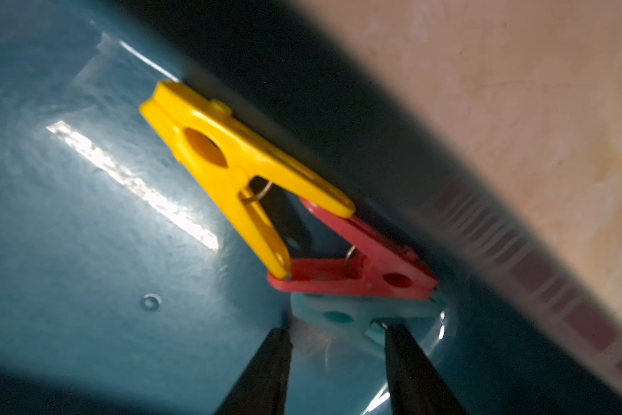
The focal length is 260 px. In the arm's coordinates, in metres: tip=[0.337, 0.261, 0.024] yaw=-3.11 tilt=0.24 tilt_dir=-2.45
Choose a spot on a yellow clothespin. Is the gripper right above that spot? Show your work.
Yellow clothespin: pixel (237, 169)
Going straight down, the gripper lands at: (331, 334)
Offset right in the picture ≈ -0.026 m
Offset up in the picture ≈ 0.064 m
Picture right, in the arm's axes = (cos(yaw), sin(yaw)) = (cos(-3.11), sin(-3.11)) = (-1.000, -0.032)
Picture up, in the arm's axes = (-sin(yaw), cos(yaw)) = (0.032, -1.000)
Move = offset right · picture right + offset up · picture up = -0.026 · (-1.000, -0.032) + 0.064 · (0.032, -1.000) = (0.028, -0.063) m
New position = tip + move = (0.337, 0.261) + (0.028, -0.063) = (0.365, 0.198) m
Distance to move = √(0.028² + (-0.063)²) = 0.069 m
Lined up (within 0.02 m)? 0.069 ≥ 0.02, so no
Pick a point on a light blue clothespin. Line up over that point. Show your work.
Light blue clothespin: pixel (345, 316)
Going straight down, the gripper lands at: (331, 334)
Offset right in the picture ≈ 0.005 m
Offset up in the picture ≈ 0.008 m
Picture right, in the arm's axes = (cos(yaw), sin(yaw)) = (cos(-3.11), sin(-3.11)) = (-1.000, -0.032)
Picture up, in the arm's axes = (-sin(yaw), cos(yaw)) = (0.032, -1.000)
Move = offset right · picture right + offset up · picture up = 0.005 · (-1.000, -0.032) + 0.008 · (0.032, -1.000) = (-0.005, -0.008) m
New position = tip + move = (0.337, 0.261) + (-0.005, -0.008) = (0.332, 0.253) m
Distance to move = √((-0.005)² + (-0.008)²) = 0.009 m
Already lined up (within 0.02 m)? 0.009 < 0.02, so yes
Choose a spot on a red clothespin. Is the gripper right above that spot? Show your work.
Red clothespin: pixel (361, 267)
Going straight down, the gripper lands at: (331, 334)
Offset right in the picture ≈ 0.010 m
Offset up in the picture ≈ 0.029 m
Picture right, in the arm's axes = (cos(yaw), sin(yaw)) = (cos(-3.11), sin(-3.11)) = (-1.000, -0.032)
Picture up, in the arm's axes = (-sin(yaw), cos(yaw)) = (0.032, -1.000)
Move = offset right · picture right + offset up · picture up = 0.010 · (-1.000, -0.032) + 0.029 · (0.032, -1.000) = (-0.009, -0.029) m
New position = tip + move = (0.337, 0.261) + (-0.009, -0.029) = (0.328, 0.232) m
Distance to move = √((-0.009)² + (-0.029)²) = 0.030 m
Lined up (within 0.02 m)? 0.030 ≥ 0.02, so no
